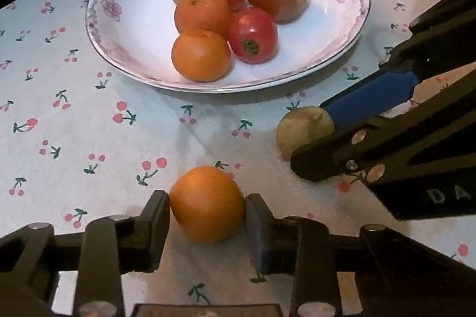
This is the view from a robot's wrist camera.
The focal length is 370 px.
<question>Can I get the width of the orange at pixel (208, 203) in millimetres?</question>
<answer>29 millimeters</answer>
<question>depth of the tablecloth at pixel (3, 127)
I need it in millimetres.</question>
<answer>220 millimeters</answer>
<question>Estimate the true distance between the tablecloth at pixel (3, 127) and the orange at pixel (208, 203). I need it in millimetres.</question>
<answer>156 millimeters</answer>
<question>What is the depth value of the orange at pixel (208, 203) in millimetres?</question>
<answer>144 millimeters</answer>
